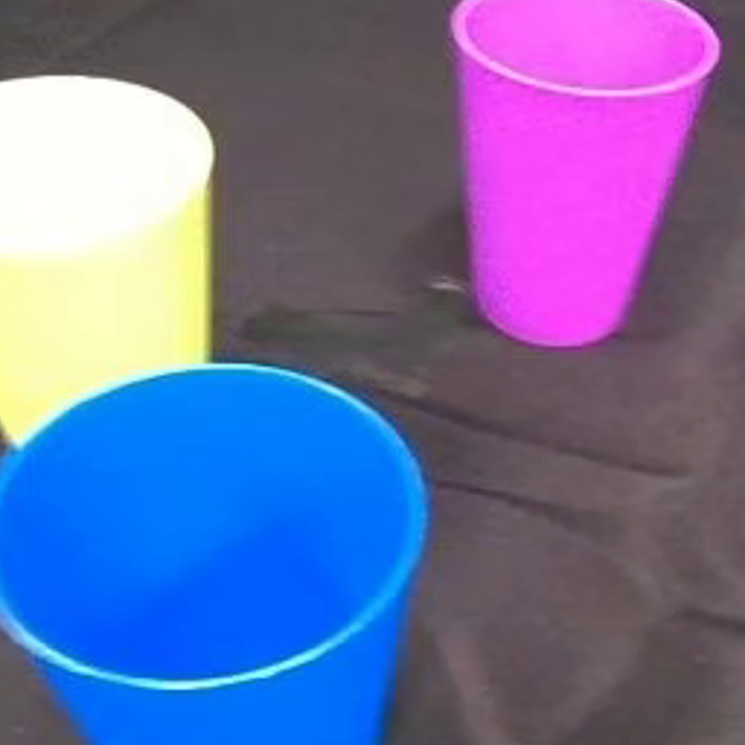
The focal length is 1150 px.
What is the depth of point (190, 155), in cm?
23.6
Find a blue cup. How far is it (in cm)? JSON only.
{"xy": [213, 624], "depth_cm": 22.4}
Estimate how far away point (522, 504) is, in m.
0.282
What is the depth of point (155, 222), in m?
0.215
